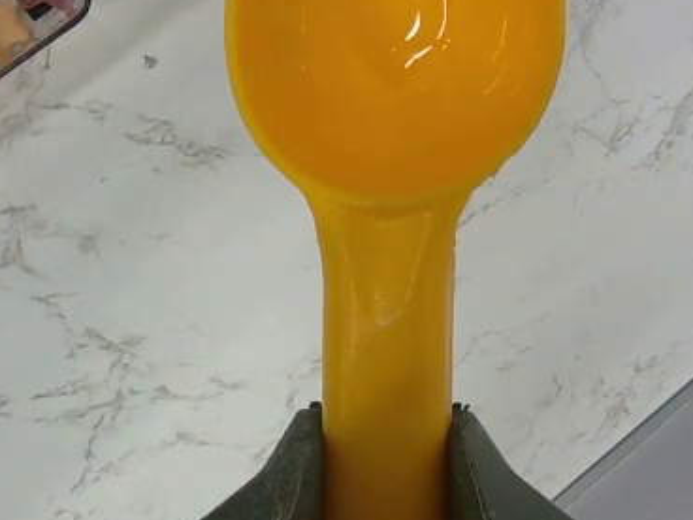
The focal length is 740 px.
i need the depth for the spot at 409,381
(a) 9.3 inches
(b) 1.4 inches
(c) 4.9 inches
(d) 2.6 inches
(c)
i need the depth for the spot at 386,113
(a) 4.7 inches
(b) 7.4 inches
(a)
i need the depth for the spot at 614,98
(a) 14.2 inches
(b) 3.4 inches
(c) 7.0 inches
(a)
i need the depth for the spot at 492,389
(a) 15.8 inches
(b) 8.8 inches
(a)
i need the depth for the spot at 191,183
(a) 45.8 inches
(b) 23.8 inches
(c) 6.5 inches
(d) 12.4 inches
(d)
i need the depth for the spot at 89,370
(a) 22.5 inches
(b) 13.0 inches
(b)
